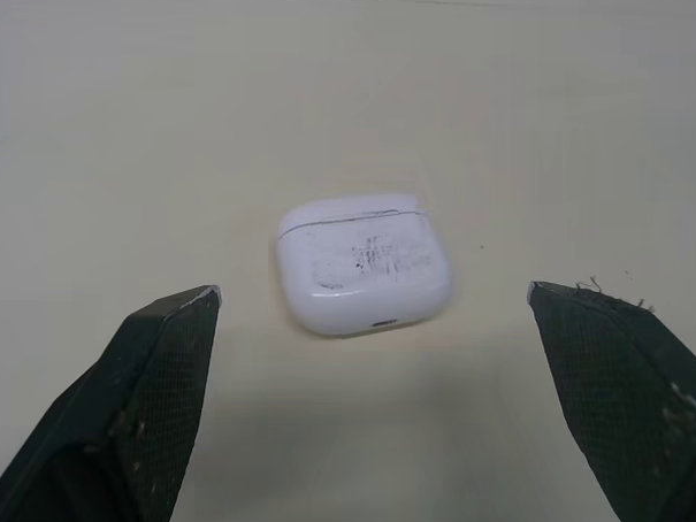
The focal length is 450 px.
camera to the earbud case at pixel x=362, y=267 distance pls 12.3 centimetres
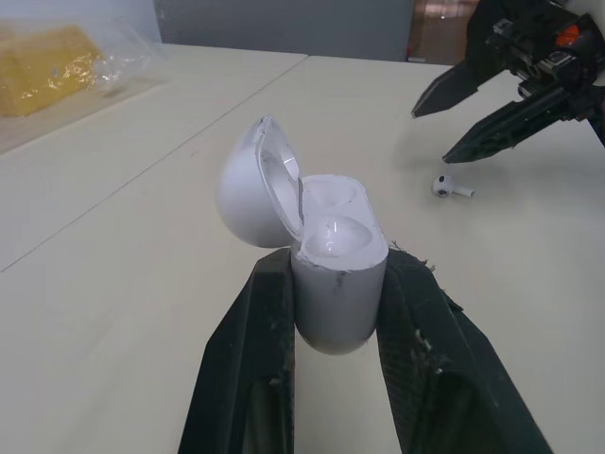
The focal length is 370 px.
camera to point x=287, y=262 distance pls 8.3 centimetres
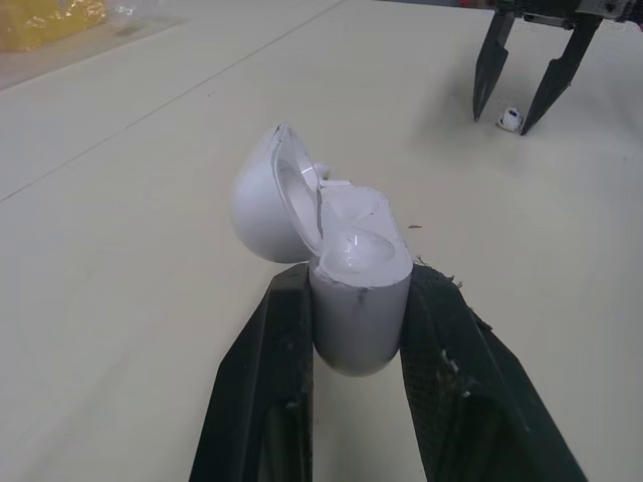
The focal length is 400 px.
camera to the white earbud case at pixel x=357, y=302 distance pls 7.3 centimetres
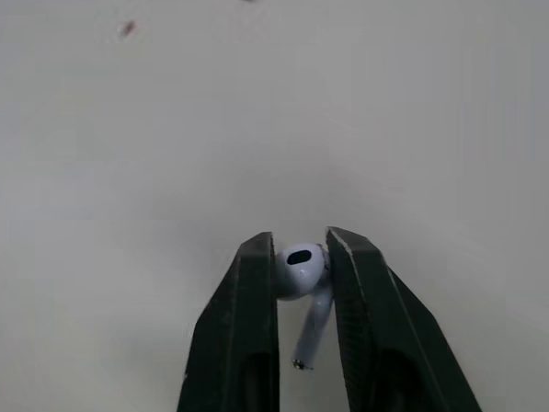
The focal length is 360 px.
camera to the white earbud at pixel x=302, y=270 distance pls 8.7 centimetres
